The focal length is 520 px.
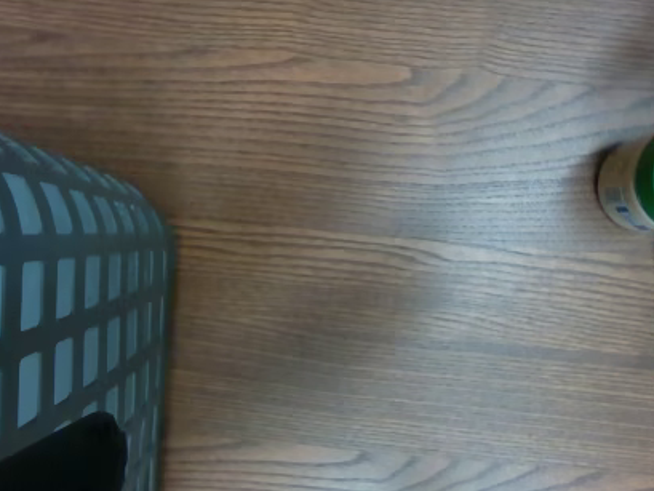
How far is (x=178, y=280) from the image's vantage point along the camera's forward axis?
400 millimetres

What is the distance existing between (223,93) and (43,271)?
21.3 cm

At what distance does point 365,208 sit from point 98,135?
0.661ft

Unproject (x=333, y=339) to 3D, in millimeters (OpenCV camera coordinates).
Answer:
(6, 70, 387)

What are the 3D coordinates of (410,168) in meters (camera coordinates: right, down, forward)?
(0.061, -0.055, 0.373)

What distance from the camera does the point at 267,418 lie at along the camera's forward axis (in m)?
0.396

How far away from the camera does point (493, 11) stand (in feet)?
1.183

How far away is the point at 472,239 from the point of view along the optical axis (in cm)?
36.9

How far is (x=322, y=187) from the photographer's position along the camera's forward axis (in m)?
0.383

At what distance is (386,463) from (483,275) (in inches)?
6.27

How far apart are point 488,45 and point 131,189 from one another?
0.856 feet

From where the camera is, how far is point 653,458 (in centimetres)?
35.7

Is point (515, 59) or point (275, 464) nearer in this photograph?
point (515, 59)

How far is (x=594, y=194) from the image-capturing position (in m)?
0.356

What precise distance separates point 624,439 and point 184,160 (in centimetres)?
38.7

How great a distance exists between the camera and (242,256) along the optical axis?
1.289 ft

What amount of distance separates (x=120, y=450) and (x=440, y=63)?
339mm

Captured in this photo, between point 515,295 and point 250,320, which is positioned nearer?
point 515,295

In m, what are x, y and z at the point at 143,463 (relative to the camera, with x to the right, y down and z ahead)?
(-0.119, 0.143, 0.354)

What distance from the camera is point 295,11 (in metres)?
0.380

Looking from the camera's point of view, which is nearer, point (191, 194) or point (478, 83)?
point (478, 83)
